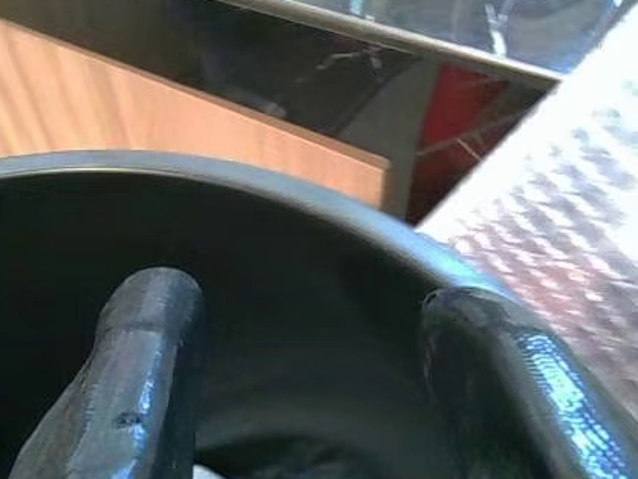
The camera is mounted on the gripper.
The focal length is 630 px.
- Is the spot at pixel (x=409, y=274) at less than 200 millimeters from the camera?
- yes
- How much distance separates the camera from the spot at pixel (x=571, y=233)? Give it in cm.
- approximately 17.4 centimeters
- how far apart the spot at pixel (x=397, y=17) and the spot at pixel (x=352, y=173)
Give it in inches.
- approximately 5.0 inches
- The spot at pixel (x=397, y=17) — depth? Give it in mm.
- approximately 387 millimeters
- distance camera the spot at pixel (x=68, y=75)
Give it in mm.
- approximately 638 millimeters
